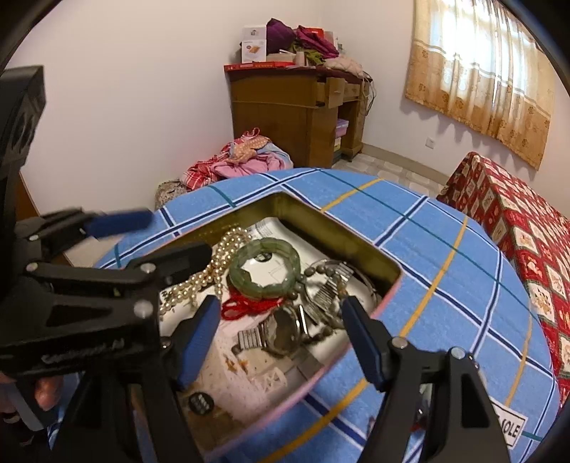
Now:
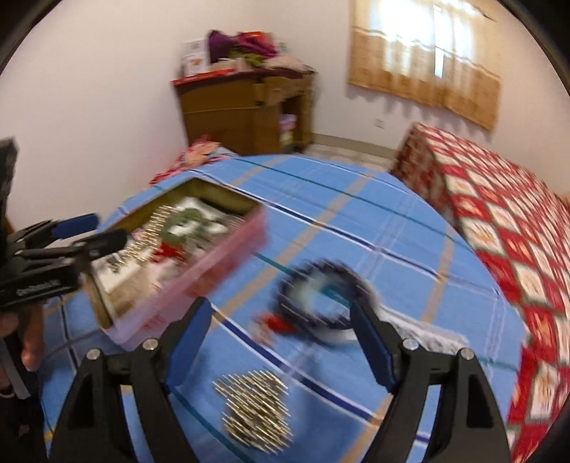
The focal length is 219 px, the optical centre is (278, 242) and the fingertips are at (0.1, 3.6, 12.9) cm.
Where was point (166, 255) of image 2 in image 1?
[244, 305]
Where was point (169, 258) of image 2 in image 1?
[247, 308]
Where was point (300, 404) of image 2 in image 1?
out of view
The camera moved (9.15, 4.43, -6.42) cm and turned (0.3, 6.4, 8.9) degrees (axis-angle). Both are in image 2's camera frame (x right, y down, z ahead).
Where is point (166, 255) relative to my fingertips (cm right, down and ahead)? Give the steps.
In image 1: (244, 305)
Lens distortion: too large to triangulate
Depth by eye ≈ 23.2 cm
Right of the camera ≈ -13.0 cm
Down from the camera ≈ 1.5 cm
Offset = (right, down, depth) - fingertips = (-13.0, 1.5, 23.2) - (0.1, 3.6, 12.9) = (-13.1, -2.1, 10.3) cm
Between the fingers? no
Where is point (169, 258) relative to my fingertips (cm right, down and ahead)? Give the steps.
In image 1: (247, 308)
Lens distortion: too large to triangulate
Depth by eye ≈ 23.3 cm
Right of the camera ≈ -12.8 cm
Down from the camera ≈ 1.8 cm
Offset = (right, down, depth) - fingertips = (-12.8, 1.8, 23.3) - (0.1, 3.6, 12.9) = (-12.9, -1.8, 10.4) cm
Between the fingers? no
